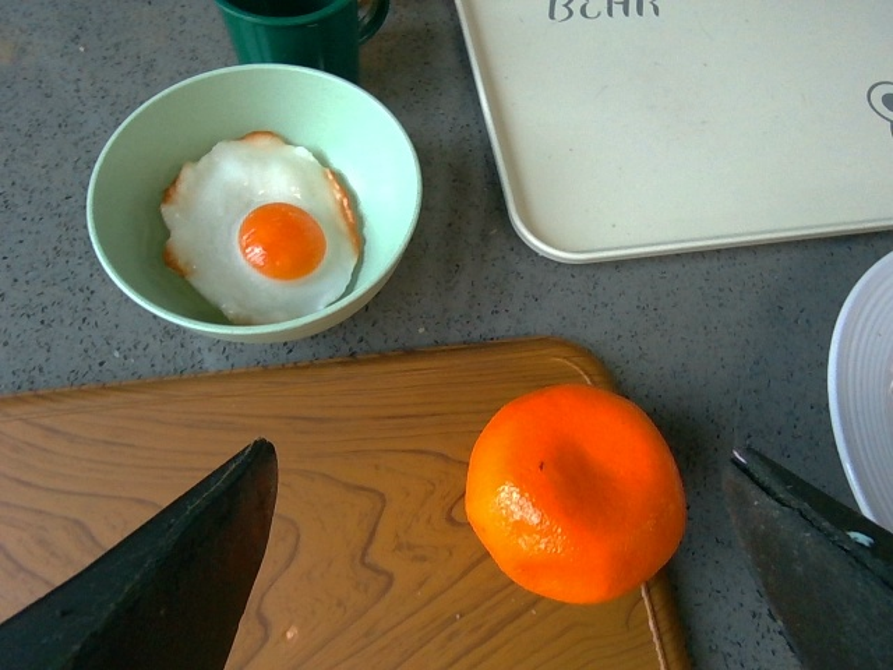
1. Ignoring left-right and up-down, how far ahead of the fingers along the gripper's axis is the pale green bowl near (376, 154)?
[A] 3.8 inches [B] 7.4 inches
B
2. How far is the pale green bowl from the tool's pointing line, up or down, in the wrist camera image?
Up by 0.7 inches
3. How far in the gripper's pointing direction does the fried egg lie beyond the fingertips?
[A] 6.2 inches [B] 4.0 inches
A
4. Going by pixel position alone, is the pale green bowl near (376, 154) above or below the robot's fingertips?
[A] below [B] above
B
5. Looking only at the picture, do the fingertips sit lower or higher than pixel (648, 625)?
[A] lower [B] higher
B
